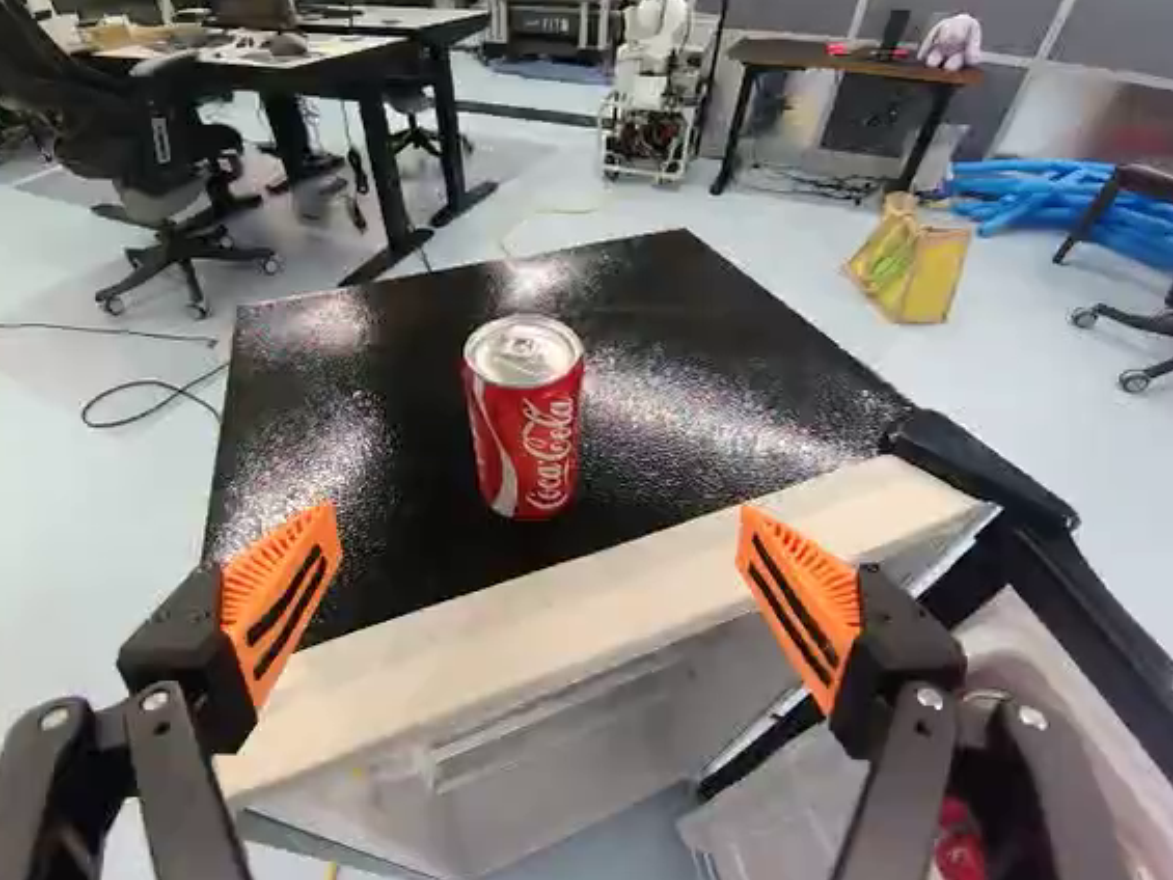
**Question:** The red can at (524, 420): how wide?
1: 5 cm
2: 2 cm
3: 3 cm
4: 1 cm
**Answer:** 1: 5 cm

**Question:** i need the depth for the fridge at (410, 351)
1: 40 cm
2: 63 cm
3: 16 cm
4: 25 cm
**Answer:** 1: 40 cm

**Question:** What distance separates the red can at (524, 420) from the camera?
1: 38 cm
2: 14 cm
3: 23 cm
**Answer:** 3: 23 cm

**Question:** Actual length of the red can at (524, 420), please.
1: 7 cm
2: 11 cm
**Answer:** 2: 11 cm

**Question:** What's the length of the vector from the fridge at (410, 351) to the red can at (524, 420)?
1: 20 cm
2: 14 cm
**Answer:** 1: 20 cm

